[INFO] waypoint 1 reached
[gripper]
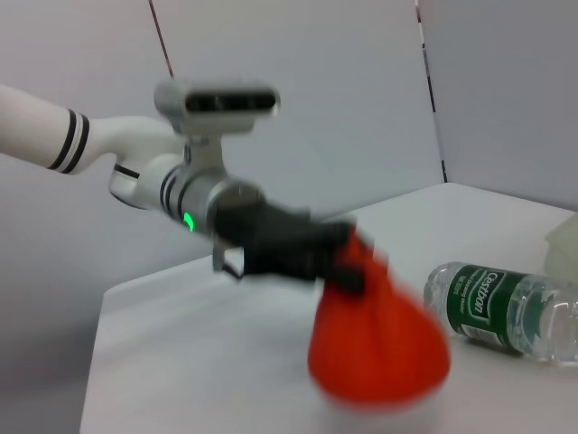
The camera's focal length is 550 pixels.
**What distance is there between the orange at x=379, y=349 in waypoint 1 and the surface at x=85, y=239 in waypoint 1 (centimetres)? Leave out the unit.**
59.7

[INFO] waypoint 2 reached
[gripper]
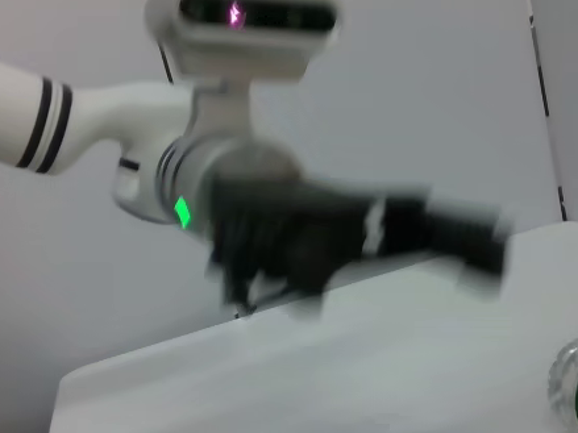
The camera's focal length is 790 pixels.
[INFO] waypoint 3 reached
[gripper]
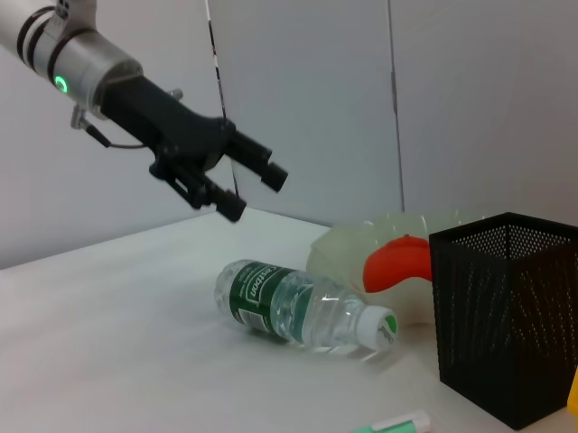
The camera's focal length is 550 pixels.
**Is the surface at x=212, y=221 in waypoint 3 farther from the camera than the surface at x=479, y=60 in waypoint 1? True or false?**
True.

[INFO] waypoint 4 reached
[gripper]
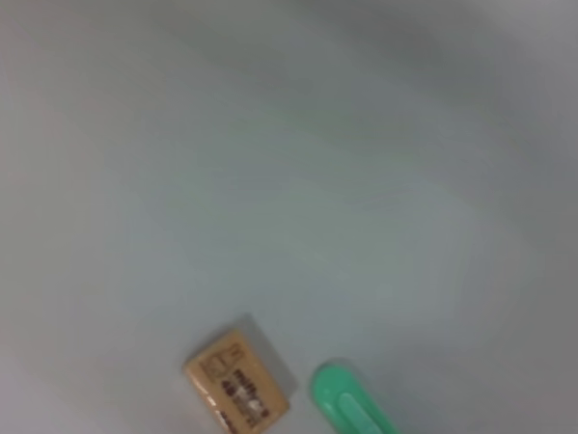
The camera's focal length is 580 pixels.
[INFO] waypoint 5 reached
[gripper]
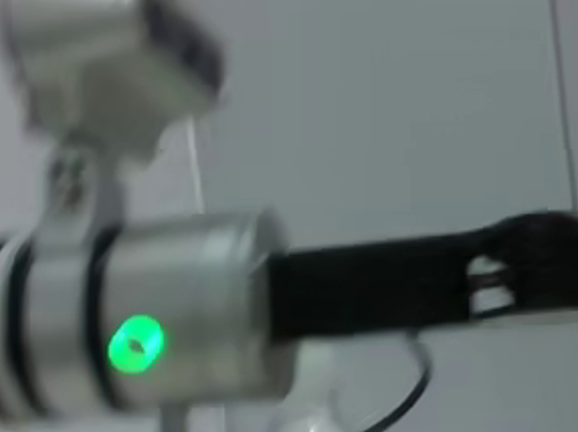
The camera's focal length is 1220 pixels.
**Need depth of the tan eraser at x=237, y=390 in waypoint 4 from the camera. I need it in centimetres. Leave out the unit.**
19.0

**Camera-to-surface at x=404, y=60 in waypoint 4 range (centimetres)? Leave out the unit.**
24.5

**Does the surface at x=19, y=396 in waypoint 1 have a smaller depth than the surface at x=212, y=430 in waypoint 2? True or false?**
False.

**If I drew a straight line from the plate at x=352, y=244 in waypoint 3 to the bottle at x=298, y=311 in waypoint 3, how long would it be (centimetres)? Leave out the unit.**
16.4

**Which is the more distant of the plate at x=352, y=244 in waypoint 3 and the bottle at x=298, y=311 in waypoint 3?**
plate

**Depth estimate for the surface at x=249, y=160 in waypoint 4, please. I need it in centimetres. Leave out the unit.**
22.1

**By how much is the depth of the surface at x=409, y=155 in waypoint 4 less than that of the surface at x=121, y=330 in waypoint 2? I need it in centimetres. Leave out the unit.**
61.3

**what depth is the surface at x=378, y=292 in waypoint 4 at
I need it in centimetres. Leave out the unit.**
22.0

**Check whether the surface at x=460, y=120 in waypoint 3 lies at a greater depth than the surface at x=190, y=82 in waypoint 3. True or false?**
False.

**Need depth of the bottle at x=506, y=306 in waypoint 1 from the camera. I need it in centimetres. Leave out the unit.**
41.2

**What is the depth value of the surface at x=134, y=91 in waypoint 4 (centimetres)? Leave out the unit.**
21.8

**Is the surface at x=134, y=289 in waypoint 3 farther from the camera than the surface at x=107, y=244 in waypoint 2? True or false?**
False.

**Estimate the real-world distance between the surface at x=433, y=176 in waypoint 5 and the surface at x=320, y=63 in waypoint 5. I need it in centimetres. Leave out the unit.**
13.4

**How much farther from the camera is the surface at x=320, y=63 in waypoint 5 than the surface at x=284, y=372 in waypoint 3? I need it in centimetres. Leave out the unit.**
41.5

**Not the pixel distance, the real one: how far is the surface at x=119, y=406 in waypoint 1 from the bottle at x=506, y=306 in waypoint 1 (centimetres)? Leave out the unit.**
34.7

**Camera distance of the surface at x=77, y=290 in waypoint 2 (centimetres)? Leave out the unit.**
83.2

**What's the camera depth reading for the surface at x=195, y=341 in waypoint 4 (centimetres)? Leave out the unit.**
20.2

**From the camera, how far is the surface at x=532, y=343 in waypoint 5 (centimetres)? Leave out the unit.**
71.1

